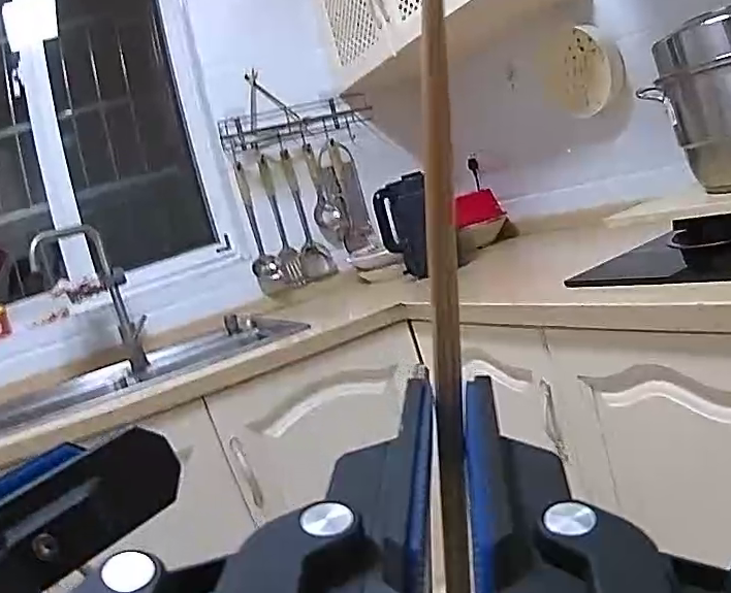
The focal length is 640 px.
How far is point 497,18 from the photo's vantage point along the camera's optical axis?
131.1cm

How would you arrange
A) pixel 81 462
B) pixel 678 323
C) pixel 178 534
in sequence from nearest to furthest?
pixel 81 462 → pixel 678 323 → pixel 178 534

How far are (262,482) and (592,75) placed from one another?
1.101m

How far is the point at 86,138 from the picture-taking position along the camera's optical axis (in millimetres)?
1609

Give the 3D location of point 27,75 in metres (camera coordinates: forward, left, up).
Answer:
(1.515, 0.959, 0.577)

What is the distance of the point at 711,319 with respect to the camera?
0.606 meters

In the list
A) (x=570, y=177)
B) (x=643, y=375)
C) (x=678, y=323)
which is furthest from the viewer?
(x=570, y=177)

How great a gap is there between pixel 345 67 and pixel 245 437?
42.50 inches

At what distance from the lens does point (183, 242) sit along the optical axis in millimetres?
1730

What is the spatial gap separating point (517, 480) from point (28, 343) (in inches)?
65.39

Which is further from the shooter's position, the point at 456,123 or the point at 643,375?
the point at 456,123

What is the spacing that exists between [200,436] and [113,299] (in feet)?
1.692

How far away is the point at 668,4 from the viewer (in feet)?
3.526

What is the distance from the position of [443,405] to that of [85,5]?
1888 millimetres

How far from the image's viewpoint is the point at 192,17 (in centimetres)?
162.8

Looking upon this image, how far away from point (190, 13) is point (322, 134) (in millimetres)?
523

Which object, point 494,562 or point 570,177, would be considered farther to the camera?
point 570,177

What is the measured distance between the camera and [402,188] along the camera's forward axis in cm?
141.4

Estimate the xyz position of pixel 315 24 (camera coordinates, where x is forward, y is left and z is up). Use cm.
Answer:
(176.5, 16.4, 79.9)

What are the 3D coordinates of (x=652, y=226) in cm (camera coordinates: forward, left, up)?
(109.9, -53.2, 12.6)

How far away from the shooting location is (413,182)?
1419 millimetres

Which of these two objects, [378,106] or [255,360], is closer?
[255,360]

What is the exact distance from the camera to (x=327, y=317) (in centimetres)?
132.7
